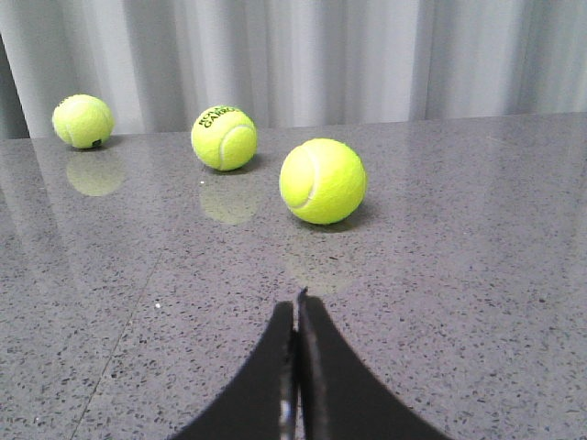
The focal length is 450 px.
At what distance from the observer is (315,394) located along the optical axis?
74mm

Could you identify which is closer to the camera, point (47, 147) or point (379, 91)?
point (47, 147)

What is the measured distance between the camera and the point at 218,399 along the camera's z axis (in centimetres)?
7.2

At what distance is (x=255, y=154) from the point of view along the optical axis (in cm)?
53.4

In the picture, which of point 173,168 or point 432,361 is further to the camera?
point 173,168

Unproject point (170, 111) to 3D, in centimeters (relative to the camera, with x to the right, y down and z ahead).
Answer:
(-17.9, -14.6, 67.3)

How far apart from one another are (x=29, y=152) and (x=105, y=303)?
1.267ft

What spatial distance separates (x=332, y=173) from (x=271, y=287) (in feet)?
0.314

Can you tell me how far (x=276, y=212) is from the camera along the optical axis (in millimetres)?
386

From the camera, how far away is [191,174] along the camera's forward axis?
0.478m

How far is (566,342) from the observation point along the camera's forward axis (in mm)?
234

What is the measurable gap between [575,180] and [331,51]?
34.4 cm

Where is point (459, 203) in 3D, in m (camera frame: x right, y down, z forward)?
(0.145, -0.006, 0.392)

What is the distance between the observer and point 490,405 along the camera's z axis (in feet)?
0.655

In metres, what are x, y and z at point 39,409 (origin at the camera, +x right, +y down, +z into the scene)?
(-0.113, 0.090, 0.206)

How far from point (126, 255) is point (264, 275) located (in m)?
0.107

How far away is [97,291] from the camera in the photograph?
0.289 meters

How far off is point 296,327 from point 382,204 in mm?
244

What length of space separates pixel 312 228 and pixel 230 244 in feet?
0.214

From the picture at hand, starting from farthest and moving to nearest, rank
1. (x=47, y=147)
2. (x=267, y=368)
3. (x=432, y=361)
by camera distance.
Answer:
(x=47, y=147), (x=432, y=361), (x=267, y=368)

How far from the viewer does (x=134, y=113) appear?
0.648m

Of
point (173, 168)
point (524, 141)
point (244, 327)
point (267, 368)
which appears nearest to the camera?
point (267, 368)

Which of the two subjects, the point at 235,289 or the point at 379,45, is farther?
the point at 379,45
